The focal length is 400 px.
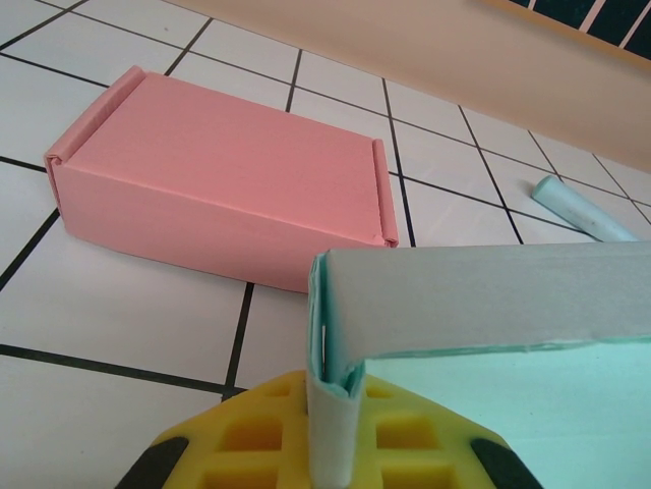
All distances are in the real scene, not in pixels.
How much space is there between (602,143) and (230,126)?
1.814ft

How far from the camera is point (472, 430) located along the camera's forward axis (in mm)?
65

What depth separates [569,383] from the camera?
0.101m

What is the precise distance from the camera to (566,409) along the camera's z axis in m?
0.106

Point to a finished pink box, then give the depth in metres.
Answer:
[224,173], 0.188 metres

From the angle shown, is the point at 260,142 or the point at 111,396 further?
the point at 260,142

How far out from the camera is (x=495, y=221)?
1.065 ft

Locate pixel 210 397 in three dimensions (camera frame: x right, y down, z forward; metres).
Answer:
(-0.045, 0.060, 0.159)

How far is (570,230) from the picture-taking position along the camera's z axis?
354 millimetres

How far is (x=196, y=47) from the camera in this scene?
370 mm

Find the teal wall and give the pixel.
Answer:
[333,428]

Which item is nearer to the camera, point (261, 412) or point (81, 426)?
point (261, 412)

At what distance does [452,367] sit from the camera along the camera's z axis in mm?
94

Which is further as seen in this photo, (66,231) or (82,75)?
(82,75)

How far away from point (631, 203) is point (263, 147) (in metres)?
0.446

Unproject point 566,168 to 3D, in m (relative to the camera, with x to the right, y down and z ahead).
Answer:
(0.277, -0.089, 0.457)

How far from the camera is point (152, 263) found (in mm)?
193

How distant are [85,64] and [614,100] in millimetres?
595

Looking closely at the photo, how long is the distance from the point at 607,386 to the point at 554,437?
21 millimetres
